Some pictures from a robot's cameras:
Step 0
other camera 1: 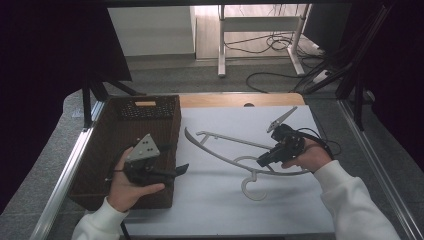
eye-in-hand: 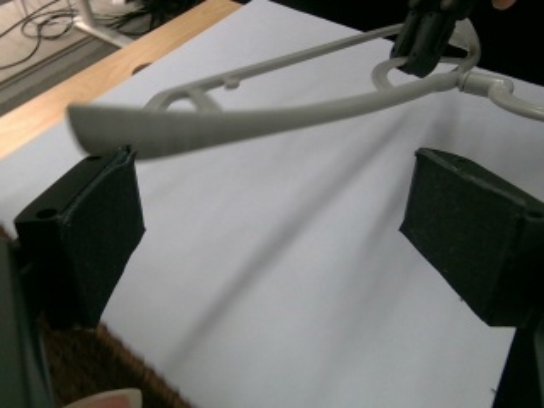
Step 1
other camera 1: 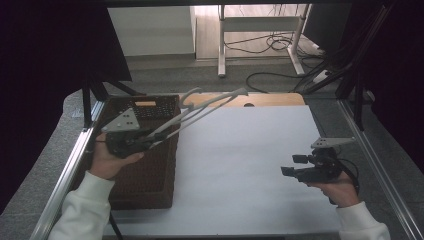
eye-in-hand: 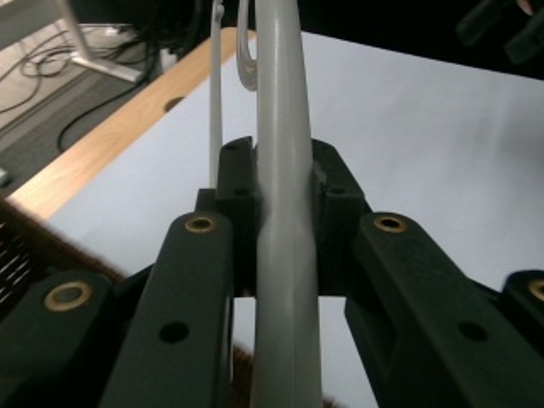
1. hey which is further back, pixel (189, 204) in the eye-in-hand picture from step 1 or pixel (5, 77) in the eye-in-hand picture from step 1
pixel (5, 77) in the eye-in-hand picture from step 1
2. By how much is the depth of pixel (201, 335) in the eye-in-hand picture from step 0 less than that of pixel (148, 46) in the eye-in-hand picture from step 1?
1857mm
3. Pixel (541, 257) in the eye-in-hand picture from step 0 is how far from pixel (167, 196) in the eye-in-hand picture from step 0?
326mm
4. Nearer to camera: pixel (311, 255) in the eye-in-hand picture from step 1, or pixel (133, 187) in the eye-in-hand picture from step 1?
pixel (311, 255) in the eye-in-hand picture from step 1
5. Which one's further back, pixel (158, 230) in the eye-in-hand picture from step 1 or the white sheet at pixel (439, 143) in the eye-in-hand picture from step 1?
the white sheet at pixel (439, 143) in the eye-in-hand picture from step 1
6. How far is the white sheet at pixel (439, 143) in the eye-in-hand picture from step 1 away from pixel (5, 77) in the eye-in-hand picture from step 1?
2379mm
